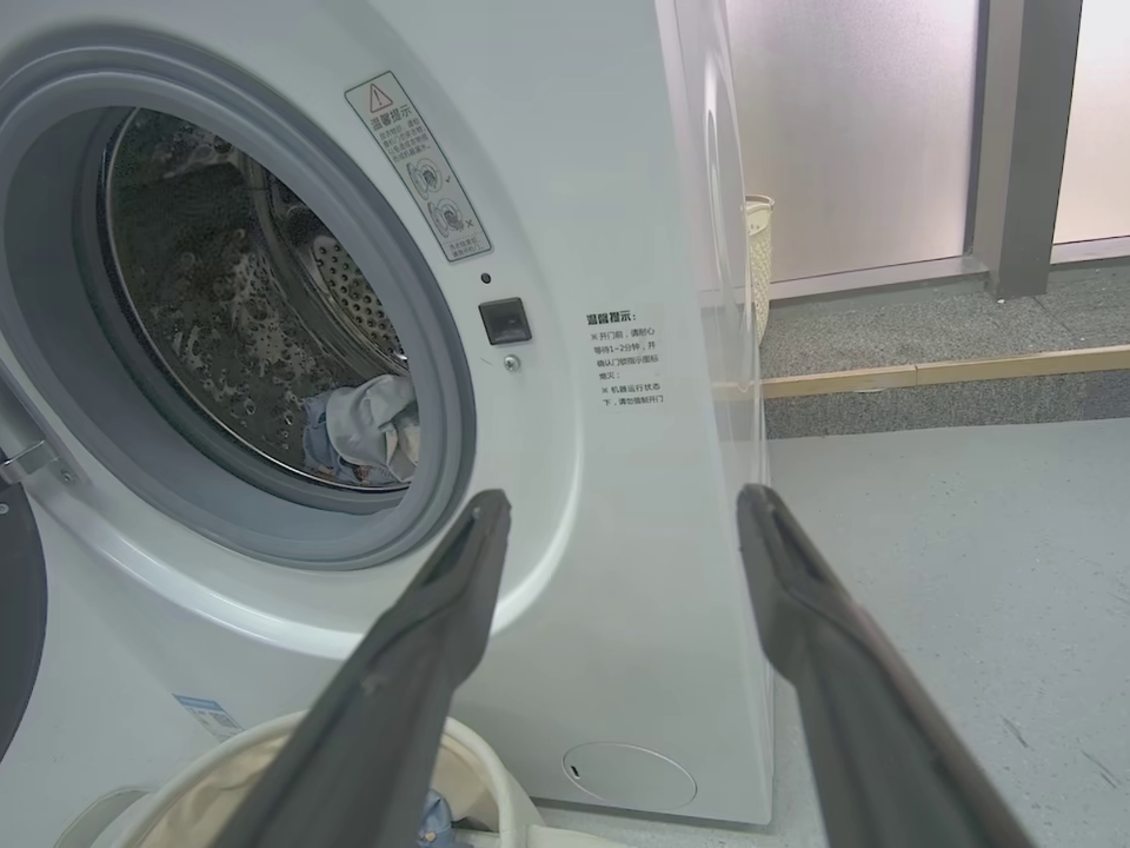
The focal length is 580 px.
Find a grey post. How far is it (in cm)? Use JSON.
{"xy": [999, 213], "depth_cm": 99.1}
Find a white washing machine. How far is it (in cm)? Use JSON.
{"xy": [252, 216], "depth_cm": 66.9}
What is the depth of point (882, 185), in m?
1.109
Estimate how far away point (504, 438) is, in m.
0.334
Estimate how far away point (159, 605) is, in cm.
48.5
